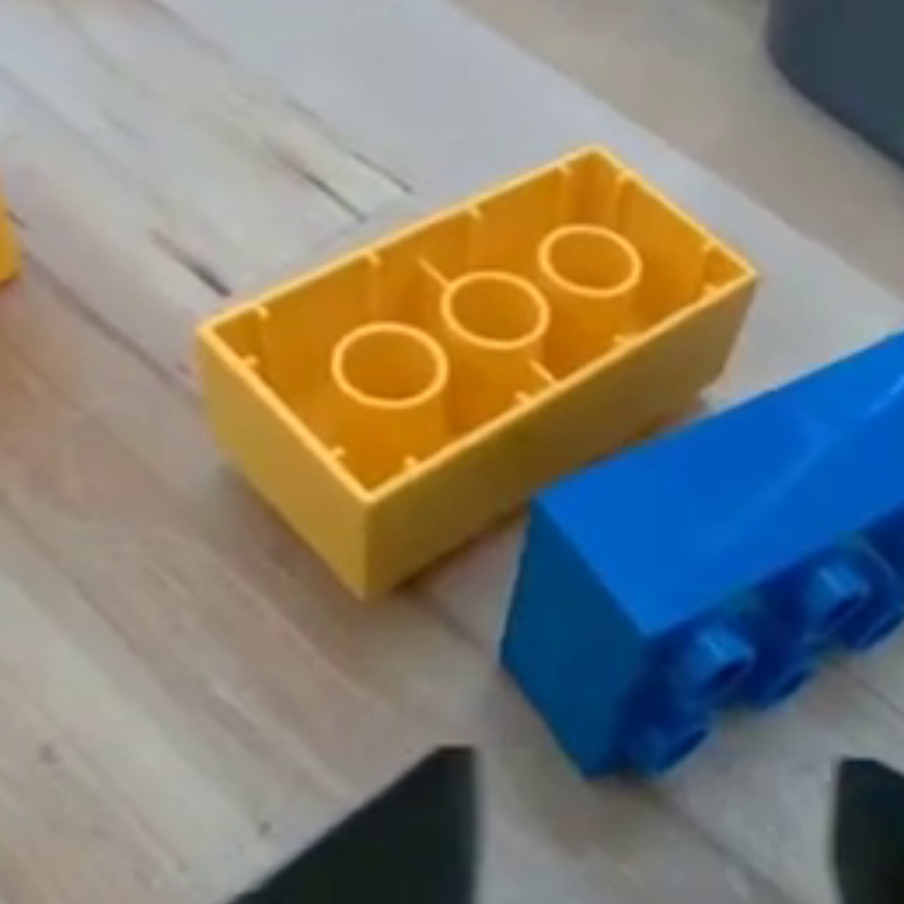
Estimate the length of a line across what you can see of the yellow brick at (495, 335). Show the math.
True span ≈ 6.6 cm
Edge pixels: (252, 485), (689, 217)
Apparent span = sqrt((689 - 252)^2 + (485 - 217)^2) = 513 px
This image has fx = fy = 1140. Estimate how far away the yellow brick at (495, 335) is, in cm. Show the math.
Depth = focal length * true span / apparent span = 1140 * 6.6 / 513 = 14.7 cm
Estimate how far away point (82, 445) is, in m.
0.145
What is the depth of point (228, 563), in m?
0.139
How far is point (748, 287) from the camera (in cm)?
14.6
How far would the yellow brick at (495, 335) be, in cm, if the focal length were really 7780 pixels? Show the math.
Depth = focal length * true span / apparent span = 7780 * 6.6 / 513 = 100.1 cm
